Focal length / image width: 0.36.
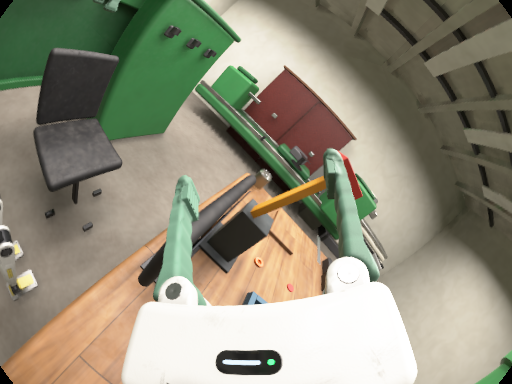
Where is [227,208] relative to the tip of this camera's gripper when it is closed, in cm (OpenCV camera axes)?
(-5.3, 4.6, 15.8)

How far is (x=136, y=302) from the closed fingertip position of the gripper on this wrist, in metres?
0.40

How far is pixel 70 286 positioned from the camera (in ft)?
1.95

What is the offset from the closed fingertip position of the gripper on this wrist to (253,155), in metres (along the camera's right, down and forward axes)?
(-0.057, -0.797, 3.921)

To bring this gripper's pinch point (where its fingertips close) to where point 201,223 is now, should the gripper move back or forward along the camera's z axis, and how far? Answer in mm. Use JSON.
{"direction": "forward", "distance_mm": 79}

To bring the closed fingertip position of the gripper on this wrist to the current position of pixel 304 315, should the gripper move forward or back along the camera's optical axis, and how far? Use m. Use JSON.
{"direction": "back", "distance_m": 0.130}

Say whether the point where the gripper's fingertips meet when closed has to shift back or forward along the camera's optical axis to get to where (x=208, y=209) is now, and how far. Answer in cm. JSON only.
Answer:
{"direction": "forward", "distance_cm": 11.1}

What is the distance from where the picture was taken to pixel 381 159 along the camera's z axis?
364.5 centimetres

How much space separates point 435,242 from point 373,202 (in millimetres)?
3447

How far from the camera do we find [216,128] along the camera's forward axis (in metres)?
3.81

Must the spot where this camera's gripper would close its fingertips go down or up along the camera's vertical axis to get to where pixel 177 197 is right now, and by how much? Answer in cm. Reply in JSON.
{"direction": "down", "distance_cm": 2.0}

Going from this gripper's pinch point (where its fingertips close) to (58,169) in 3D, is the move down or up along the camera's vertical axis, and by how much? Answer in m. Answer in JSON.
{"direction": "up", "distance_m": 0.091}

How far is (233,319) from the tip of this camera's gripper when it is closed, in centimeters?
13.9

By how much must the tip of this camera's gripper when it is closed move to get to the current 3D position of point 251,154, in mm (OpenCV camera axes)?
(-102, -821, 3926)

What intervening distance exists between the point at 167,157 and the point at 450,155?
225.63 inches

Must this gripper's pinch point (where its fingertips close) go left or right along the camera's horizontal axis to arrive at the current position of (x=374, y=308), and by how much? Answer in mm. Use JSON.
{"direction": "right", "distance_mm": 34}

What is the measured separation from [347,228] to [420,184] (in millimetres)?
5356

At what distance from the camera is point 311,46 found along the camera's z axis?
325.9cm

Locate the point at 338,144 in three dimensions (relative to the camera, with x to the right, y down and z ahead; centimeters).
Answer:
(170.2, -98.0, 350.7)

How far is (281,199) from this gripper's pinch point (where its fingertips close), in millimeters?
304
